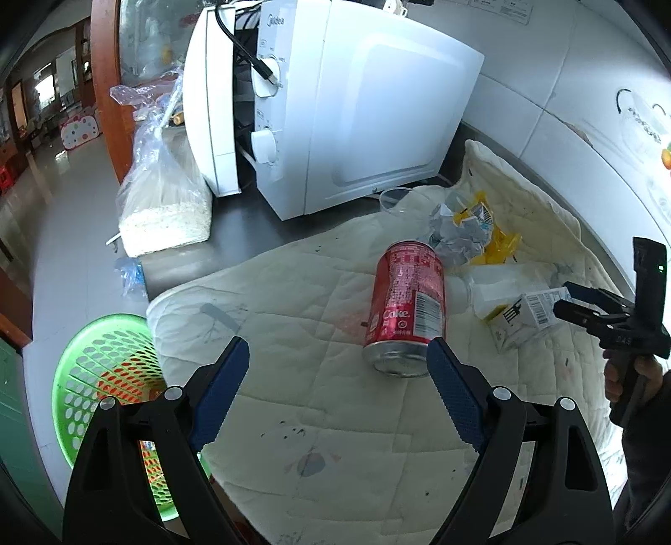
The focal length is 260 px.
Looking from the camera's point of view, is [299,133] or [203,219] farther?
[203,219]

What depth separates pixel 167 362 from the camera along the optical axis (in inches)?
7.12

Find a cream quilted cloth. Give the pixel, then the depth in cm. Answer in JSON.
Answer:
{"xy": [294, 377], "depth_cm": 19.5}

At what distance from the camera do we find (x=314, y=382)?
0.196 m

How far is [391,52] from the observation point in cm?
17.4

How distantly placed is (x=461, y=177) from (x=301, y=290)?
1.136 ft

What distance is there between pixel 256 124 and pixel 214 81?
0.071 metres

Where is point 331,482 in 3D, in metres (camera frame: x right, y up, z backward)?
(-0.005, -0.160, -0.147)

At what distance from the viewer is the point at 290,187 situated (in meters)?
0.253

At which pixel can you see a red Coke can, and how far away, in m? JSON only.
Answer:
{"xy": [405, 306], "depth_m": 0.180}

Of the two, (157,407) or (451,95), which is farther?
(451,95)

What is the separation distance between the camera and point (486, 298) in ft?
0.766

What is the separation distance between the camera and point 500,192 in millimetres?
338

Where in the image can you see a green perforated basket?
[109, 386]

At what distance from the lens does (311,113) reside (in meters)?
0.196

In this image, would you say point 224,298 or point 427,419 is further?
point 224,298

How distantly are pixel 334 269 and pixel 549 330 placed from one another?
0.255 meters

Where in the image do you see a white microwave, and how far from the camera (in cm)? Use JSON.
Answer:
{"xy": [336, 105], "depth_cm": 20.1}

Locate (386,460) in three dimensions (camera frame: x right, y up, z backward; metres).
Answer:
(0.039, -0.151, -0.163)

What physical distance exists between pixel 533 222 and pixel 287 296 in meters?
0.373

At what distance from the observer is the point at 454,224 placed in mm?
243
